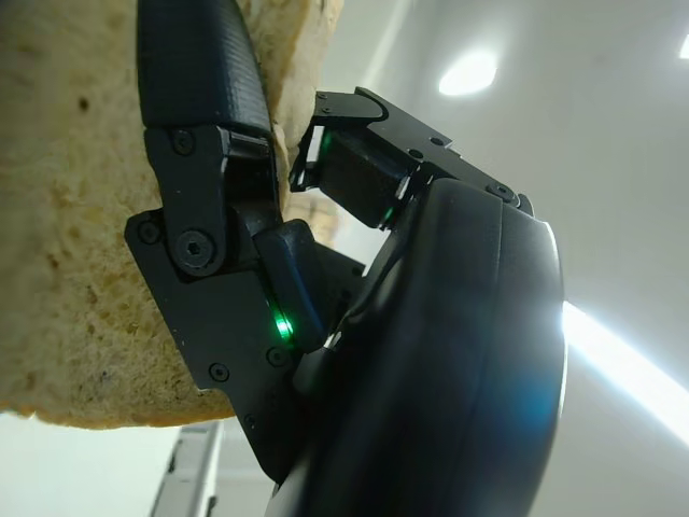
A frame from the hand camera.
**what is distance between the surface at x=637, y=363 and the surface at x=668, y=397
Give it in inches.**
roughly 6.6 in

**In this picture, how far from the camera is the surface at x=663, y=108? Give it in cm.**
roughly 169.8 cm

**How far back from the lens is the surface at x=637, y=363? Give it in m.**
roughly 1.411 m

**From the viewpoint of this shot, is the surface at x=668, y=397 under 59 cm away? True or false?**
false

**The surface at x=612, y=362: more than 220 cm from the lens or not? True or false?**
false

